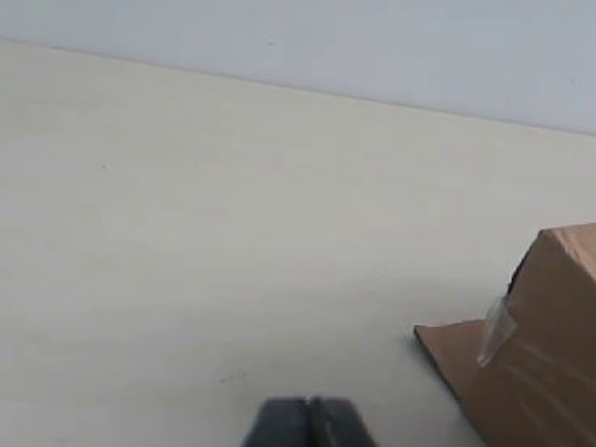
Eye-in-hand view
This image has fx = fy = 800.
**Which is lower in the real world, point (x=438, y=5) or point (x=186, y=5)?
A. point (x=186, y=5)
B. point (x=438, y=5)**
A.

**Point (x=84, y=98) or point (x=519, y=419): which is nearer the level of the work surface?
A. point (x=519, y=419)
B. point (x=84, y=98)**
B.

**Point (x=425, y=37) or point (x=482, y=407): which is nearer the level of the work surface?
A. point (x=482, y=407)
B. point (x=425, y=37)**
A.

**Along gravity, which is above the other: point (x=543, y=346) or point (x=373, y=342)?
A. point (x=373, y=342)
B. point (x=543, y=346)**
B.

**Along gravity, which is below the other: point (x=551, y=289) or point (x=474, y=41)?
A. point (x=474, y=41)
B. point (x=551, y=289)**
A.

